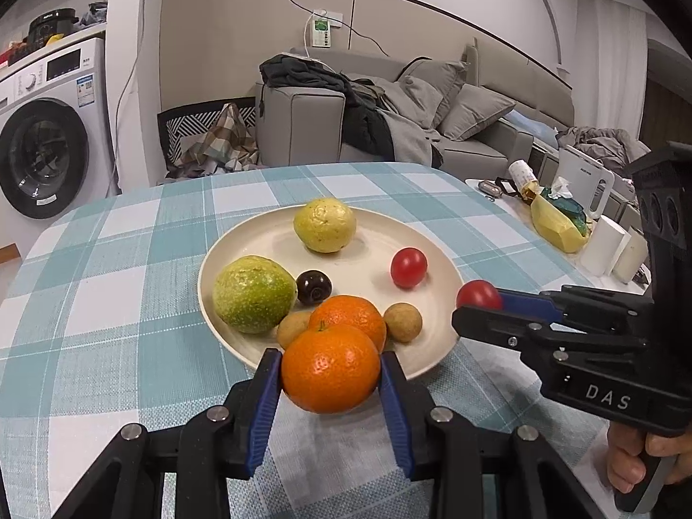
How wide is the green fruit at (253, 292) from the gripper's point of view, in centimeters? Answer: 4.7 centimeters.
I'm about to grab the orange at (331, 369). How wide is it, in centimeters? Answer: 3.8 centimeters.
Please compare the green fruit at (253, 292) and the plate and say which is nearer to the camera. Answer: The green fruit.
